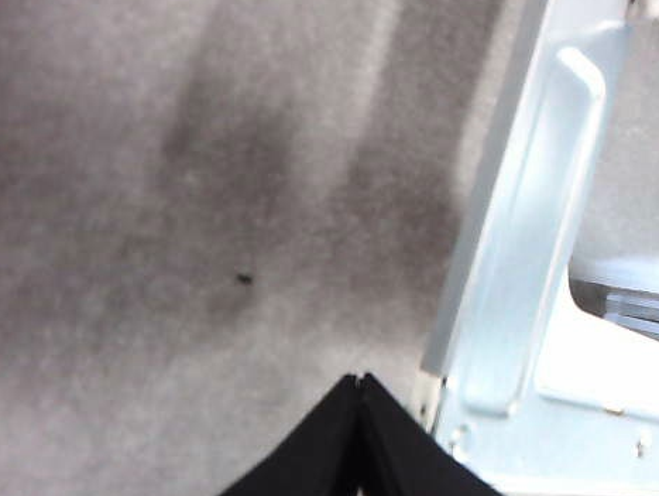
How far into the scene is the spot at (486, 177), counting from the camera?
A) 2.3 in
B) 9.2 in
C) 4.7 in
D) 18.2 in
C) 4.7 in
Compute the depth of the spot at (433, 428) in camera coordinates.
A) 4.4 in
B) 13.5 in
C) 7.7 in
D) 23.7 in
A) 4.4 in
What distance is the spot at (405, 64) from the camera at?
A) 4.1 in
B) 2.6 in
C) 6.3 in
C) 6.3 in
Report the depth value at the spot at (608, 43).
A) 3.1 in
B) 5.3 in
B) 5.3 in
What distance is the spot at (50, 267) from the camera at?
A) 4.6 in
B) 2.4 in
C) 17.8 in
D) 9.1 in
A) 4.6 in
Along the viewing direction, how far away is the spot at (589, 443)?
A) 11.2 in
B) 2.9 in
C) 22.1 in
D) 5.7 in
D) 5.7 in
